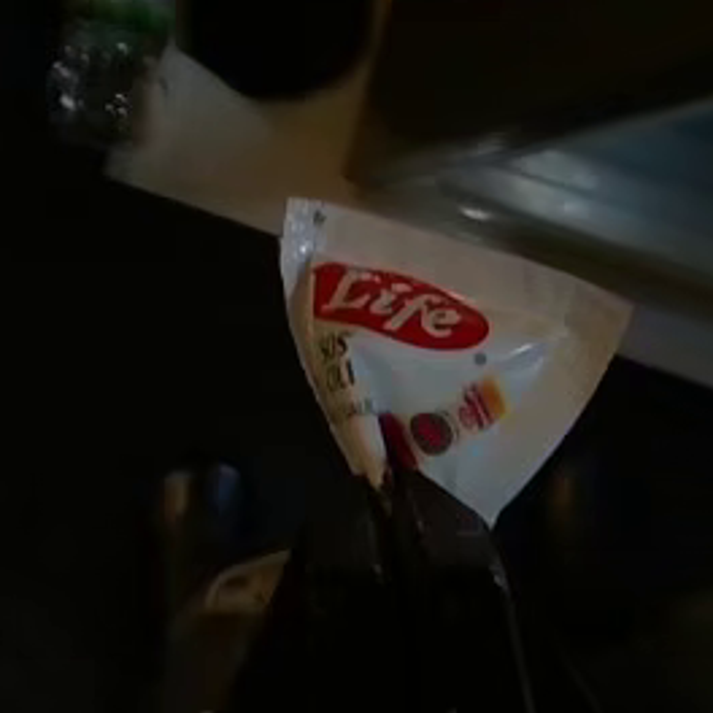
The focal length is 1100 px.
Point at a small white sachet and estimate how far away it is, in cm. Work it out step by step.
Pixel: (441, 352)
Endpoints: (288, 317), (580, 417)
Size in pixels = √((580 - 288)² + (417 - 317)²) = 309 px
Actual size ≈ 3.4 cm
Depth = focal length × actual size / size in pixels = 1100 × 3.4 / 309 = 12.1 cm
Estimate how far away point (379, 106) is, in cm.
59.9
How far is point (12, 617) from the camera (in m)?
0.575
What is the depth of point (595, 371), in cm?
12.3
